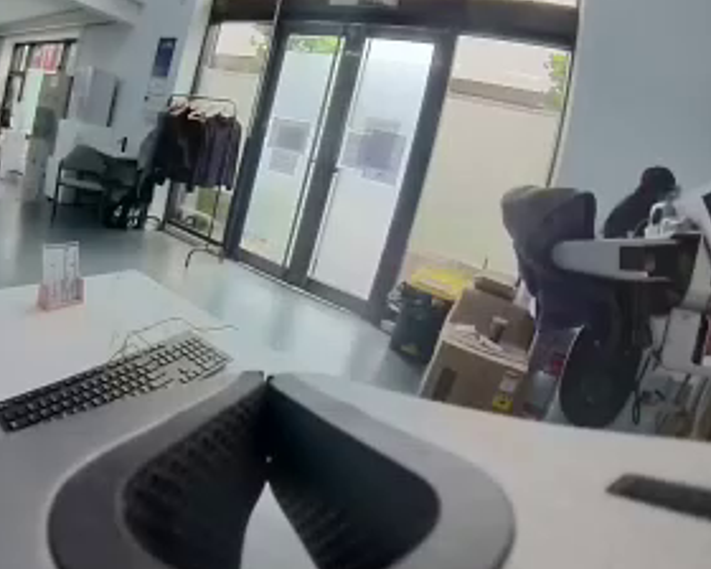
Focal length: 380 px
From where the camera is, is the surface at x=265, y=334 the more distant one compared to the surface at x=206, y=278? True or false? Answer: False
The surface at x=181, y=196 closer than 6 metres to the lens? True or false? Answer: True
Please tell me the depth of the surface at x=1, y=44 as seen from the camera. (Unit: metres) Answer: Around 3.72 metres
I wonder if the surface at x=544, y=356 is further away from the camera than the surface at x=252, y=184. True or false? Answer: False
How far away does the surface at x=471, y=158 sit from the point where this was shot (metres)? Answer: Around 2.88 metres
